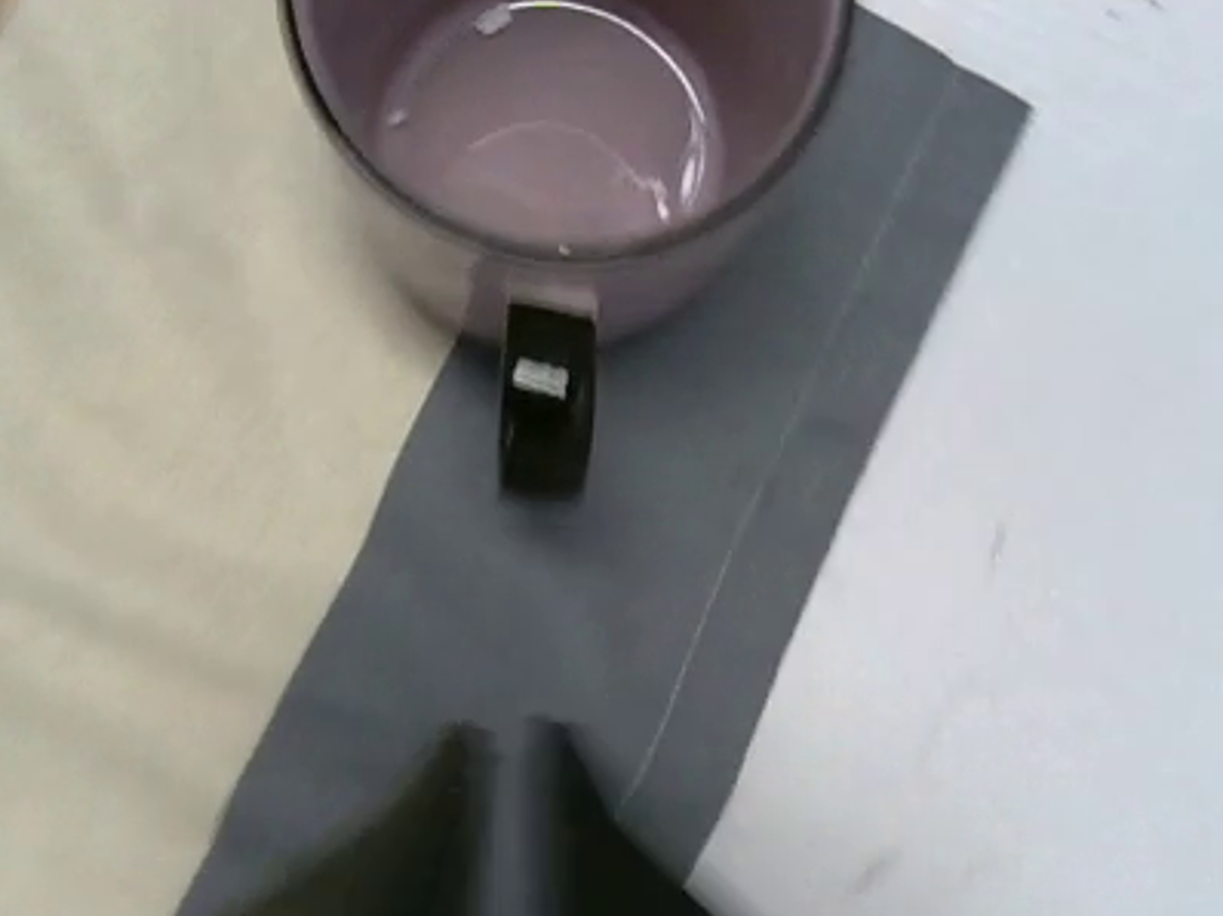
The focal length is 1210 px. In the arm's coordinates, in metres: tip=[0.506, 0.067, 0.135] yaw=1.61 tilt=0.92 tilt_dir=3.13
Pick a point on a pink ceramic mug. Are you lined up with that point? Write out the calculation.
Pink ceramic mug: at (560, 139)
Spot straight below the gripper: (498, 710)
Error right in the image: about 0.012 m
Error up in the image: about 0.125 m
Image right, in the arm's axes = (cos(yaw), sin(yaw)) = (cos(1.61), sin(1.61)) = (-0.039, 0.999)
Image up, in the arm's axes = (-sin(yaw), cos(yaw)) = (-0.999, -0.039)
Move = error right * image right + error up * image up = 0.012 * (-0.039, 0.999) + 0.125 * (-0.999, -0.039) = (-0.125, 0.007) m
New position = tip + move = (0.506, 0.067) + (-0.125, 0.007) = (0.381, 0.074) m
Length of the move = sqrt((-0.125)^2 + 0.007^2) = 0.125 m
Lined up (within 0.02 m)? 0.125 >= 0.02, so no
